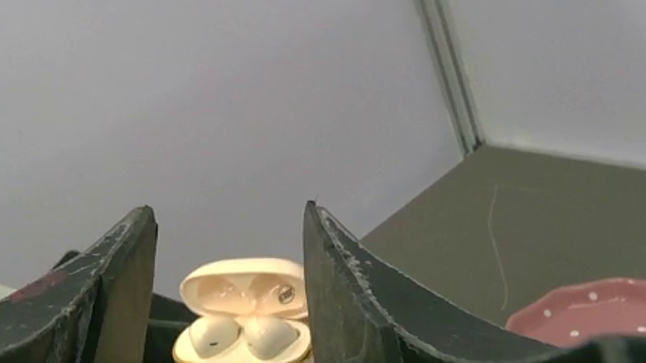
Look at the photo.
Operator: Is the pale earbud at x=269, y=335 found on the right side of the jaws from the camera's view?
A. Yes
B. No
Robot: A
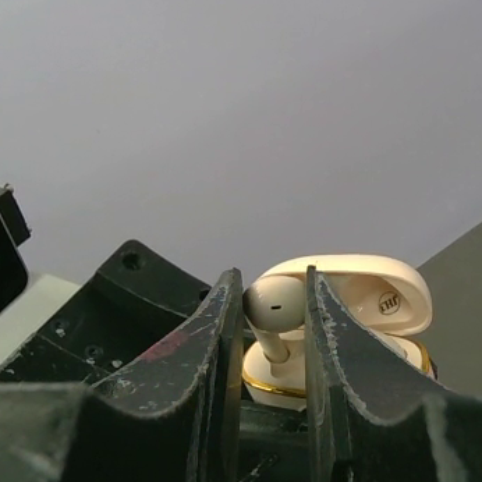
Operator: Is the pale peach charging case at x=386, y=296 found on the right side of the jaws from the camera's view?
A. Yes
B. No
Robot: A
